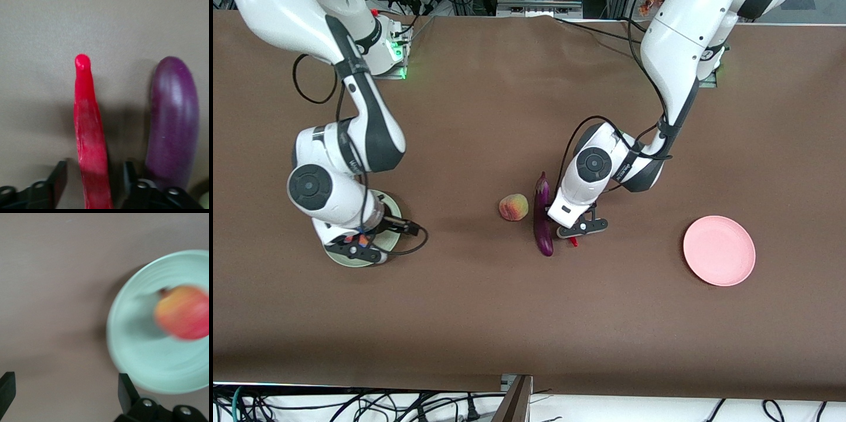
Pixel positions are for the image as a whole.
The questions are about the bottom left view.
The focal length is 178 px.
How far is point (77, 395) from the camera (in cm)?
32.4
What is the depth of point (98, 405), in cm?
32.7
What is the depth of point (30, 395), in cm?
32.6
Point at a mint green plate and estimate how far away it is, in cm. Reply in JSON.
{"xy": [138, 353], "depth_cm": 29.5}
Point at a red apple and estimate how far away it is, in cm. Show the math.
Location: (188, 319)
Edges: (175, 336), (201, 290)
Size in the image = √((201 − 175)² + (336 − 290)²) = 53 px
Real size ≈ 7.0 cm
Distance = focal length × real size ÷ size in the image = 178 × 7.0 ÷ 53 = 23.5 cm
